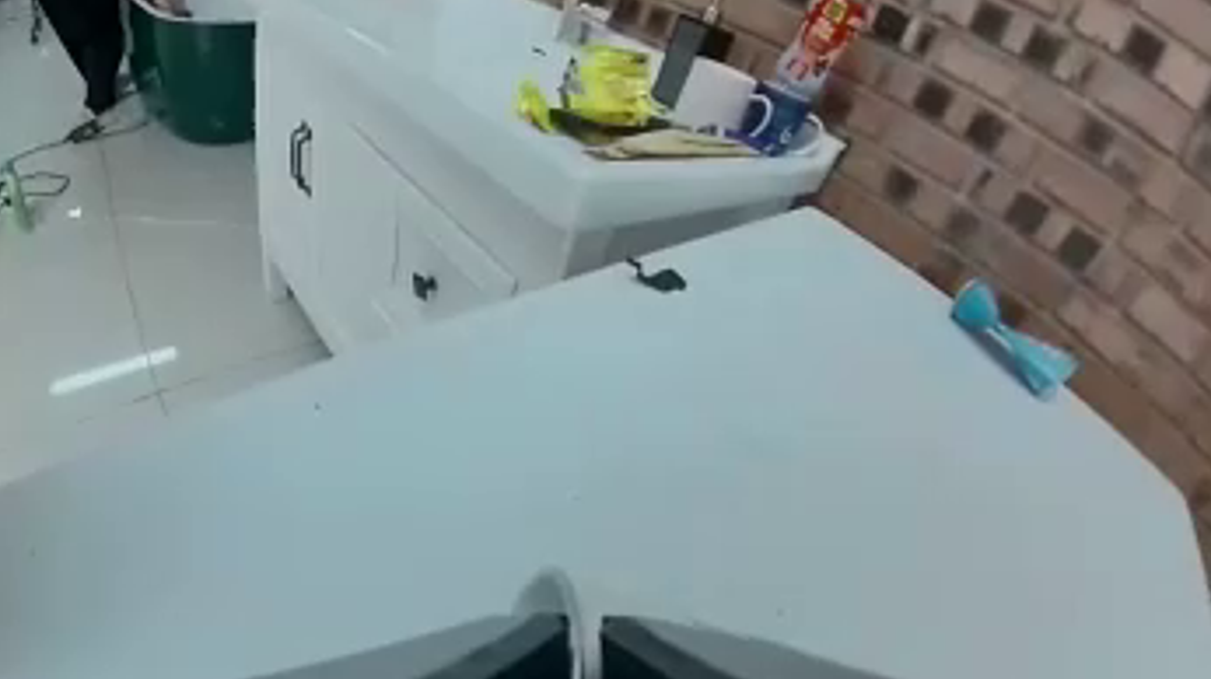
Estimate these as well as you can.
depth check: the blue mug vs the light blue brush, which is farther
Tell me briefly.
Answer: The blue mug sits farther back.
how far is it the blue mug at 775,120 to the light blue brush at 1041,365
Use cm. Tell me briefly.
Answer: Just about 40.4 cm.
